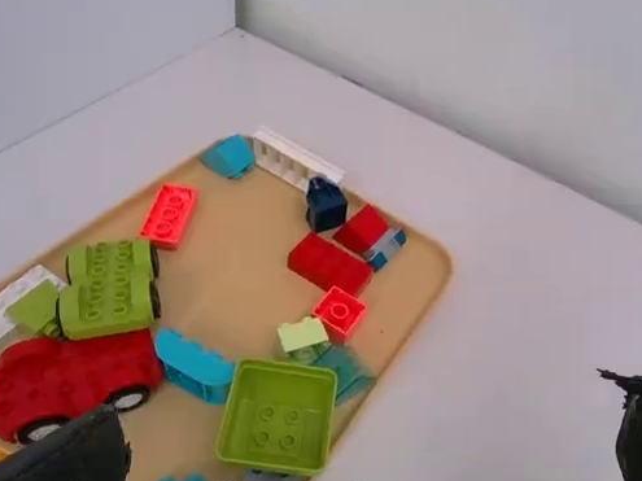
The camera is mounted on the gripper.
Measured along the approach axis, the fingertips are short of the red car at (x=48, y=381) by 0.17 meters.
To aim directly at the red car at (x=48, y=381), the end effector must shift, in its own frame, down.
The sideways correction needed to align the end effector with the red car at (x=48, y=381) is 0.20 meters to the left.
